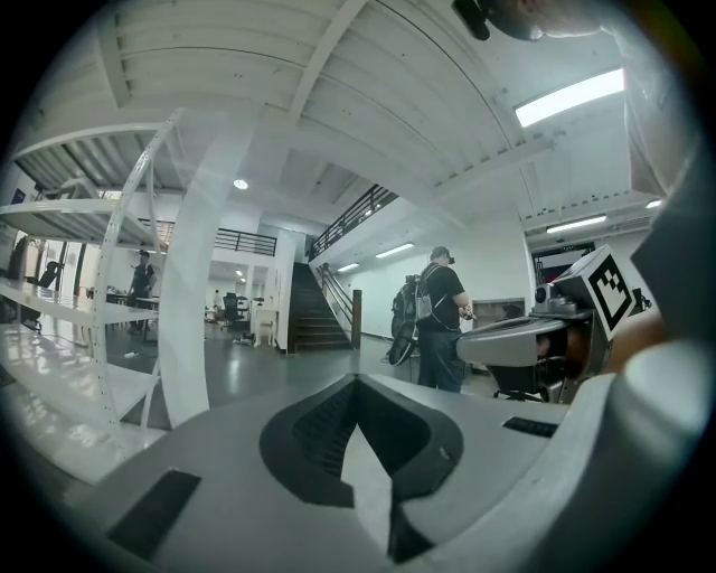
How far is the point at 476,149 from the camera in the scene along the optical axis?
54.58 inches

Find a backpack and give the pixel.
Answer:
[406, 306]

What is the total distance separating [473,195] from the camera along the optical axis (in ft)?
6.856

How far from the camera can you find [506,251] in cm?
232.1

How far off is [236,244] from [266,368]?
18.720 feet

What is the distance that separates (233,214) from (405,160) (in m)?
6.752

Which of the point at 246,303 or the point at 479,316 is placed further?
the point at 246,303

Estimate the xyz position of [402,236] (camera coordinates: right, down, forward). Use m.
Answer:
(1.056, -1.163, 3.909)

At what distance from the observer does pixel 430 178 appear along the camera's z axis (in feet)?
6.603

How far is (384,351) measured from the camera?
3310 millimetres

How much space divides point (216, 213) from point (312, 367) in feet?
6.960

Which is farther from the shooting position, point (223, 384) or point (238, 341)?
point (238, 341)

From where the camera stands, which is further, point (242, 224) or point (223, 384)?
point (242, 224)

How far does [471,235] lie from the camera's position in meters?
2.859

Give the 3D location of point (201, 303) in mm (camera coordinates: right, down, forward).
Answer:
(-1005, 123, 851)

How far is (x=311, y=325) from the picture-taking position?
3.662 meters

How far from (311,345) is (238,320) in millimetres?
3241

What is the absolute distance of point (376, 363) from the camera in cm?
257.4
